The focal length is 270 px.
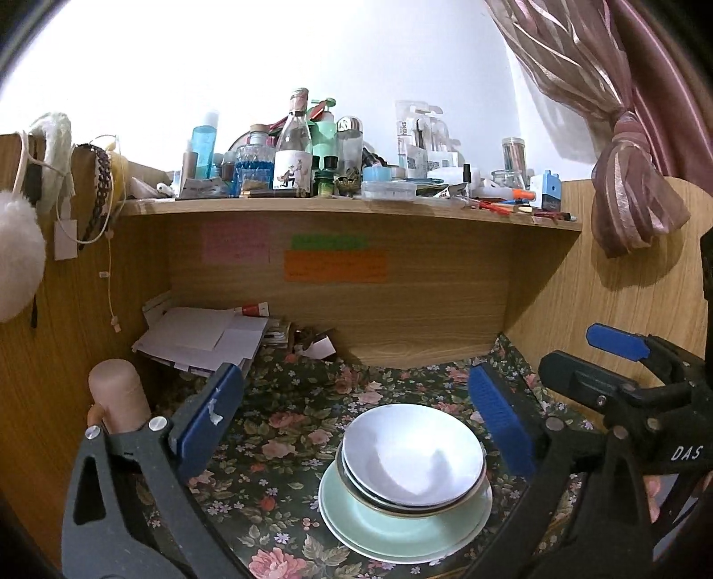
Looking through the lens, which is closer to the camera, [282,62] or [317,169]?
[317,169]

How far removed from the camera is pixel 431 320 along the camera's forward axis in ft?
1.950

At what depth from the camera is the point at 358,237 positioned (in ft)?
1.751

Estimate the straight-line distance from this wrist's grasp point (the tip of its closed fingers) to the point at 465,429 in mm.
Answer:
222

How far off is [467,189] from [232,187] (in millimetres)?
315

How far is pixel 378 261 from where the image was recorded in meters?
0.550

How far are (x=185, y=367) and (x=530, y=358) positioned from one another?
65.7 cm

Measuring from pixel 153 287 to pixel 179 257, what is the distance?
3.64 inches

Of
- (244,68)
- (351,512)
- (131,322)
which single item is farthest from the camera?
(244,68)

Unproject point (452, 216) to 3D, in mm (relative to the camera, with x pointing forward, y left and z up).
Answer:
(328, -122, 91)

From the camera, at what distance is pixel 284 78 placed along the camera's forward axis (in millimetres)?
447

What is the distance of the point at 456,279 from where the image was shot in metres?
0.582

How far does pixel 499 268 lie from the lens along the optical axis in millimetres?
591

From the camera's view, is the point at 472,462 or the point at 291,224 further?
the point at 291,224

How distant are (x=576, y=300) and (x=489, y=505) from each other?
0.379 m

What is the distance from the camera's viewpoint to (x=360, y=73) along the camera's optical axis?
1.531ft

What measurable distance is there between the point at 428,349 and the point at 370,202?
16.32 inches

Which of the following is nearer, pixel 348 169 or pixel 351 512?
pixel 351 512

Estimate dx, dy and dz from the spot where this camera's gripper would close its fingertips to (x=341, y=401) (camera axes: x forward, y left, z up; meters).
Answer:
(0.328, 0.028, -0.171)

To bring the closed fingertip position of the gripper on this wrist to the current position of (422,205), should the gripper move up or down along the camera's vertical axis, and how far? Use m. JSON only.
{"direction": "up", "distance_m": 0.134}

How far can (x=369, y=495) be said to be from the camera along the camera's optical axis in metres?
0.183

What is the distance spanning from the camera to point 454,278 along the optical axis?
1.905 ft

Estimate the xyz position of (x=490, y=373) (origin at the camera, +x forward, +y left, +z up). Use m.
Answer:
(0.095, -0.052, -0.034)

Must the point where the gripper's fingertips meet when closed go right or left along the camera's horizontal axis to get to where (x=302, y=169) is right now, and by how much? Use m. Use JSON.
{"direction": "left", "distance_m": 0.069}

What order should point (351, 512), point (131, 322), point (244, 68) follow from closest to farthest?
point (351, 512) < point (131, 322) < point (244, 68)

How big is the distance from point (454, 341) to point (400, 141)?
45.8 cm

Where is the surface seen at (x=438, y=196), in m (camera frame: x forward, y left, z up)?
(0.333, -0.106, 0.118)
